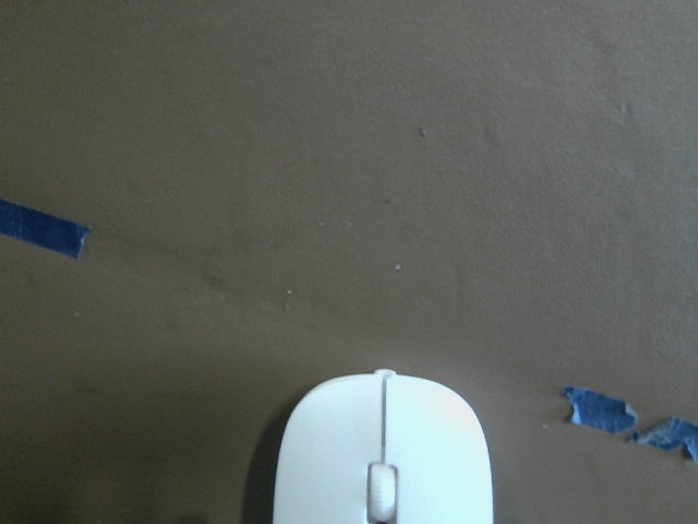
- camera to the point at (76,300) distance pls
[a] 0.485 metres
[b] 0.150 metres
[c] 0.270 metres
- [b] 0.150 metres
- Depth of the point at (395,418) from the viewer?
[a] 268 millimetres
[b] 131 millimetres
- [b] 131 millimetres
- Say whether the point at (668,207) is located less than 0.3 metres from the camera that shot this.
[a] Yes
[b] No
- [a] Yes
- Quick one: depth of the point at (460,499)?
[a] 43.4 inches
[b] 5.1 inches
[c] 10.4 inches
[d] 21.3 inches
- [b] 5.1 inches
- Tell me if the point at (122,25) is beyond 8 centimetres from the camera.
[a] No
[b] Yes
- [b] Yes
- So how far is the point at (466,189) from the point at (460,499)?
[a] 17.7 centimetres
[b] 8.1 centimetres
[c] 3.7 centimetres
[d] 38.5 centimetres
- [b] 8.1 centimetres
